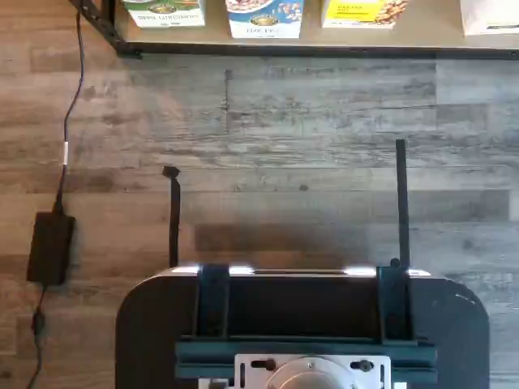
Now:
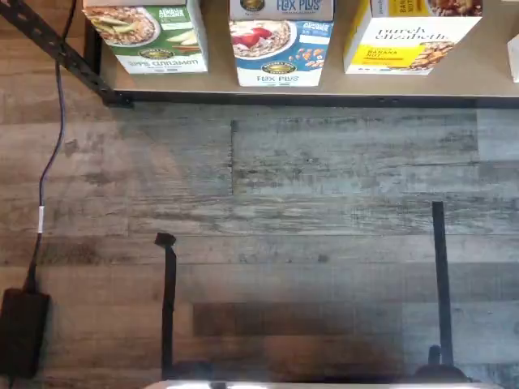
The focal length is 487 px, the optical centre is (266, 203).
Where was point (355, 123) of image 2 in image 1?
[332, 72]
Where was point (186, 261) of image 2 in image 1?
[188, 189]
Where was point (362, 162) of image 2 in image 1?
[338, 106]
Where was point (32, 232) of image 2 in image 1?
[58, 165]
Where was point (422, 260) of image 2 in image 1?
[387, 188]
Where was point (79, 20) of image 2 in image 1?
out of view
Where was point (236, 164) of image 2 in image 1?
[230, 108]
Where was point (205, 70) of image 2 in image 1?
[203, 23]
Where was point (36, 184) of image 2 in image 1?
[60, 124]
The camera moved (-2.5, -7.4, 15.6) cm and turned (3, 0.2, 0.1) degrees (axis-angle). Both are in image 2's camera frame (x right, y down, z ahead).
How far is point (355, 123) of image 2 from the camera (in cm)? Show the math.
Match in image 1: (332, 72)
Lens distortion: small
Corrected for the turn = (332, 72) rotated by (-3, -0.2, -0.1) degrees = (329, 99)
Disparity in x = 329 - 355 = -26 px
Pixels from centre = 329 - 266 = 63 px
Depth = (focal length * move right - pixels from centre * move ahead) / disparity = (487 * (-2.5) - 63 * 15.6) / (-26) = (-1217.5 - 982.8) / (-26) = -2200.3 / (-26) = 84.6 cm
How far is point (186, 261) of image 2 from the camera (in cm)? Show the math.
Match in image 1: (188, 189)
Lens distortion: small
Corrected for the turn = (188, 189) rotated by (-3, -0.2, -0.1) degrees = (186, 215)
Disparity in y = 215 - 261 = -46 px
Pixels from centre = 215 - 203 = 12 px
Depth = (focal length * move down - pixels from centre * move ahead) / disparity = (487 * (-7.4) - 12 * 15.6) / (-46) = (-3603.8 - 187.2) / (-46) = -3791 / (-46) = 82.4 cm
